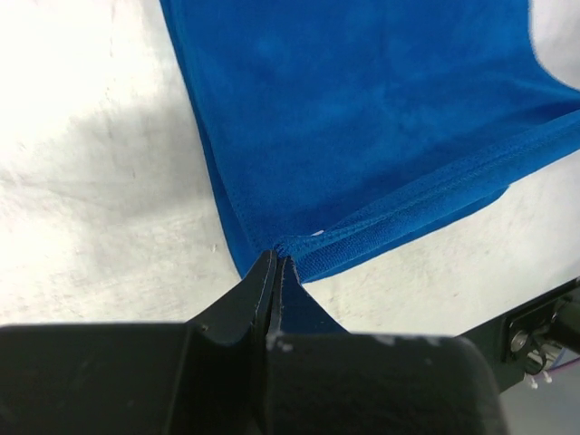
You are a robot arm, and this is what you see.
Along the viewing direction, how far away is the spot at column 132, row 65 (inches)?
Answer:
About 7.8in.
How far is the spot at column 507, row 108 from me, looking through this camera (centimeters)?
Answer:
About 30.2cm.
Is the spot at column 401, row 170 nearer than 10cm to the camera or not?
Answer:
No.
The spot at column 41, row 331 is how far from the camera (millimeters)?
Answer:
About 33mm.
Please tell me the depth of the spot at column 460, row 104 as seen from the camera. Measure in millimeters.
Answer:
About 289mm.
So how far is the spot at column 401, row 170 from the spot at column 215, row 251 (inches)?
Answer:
About 5.9in.
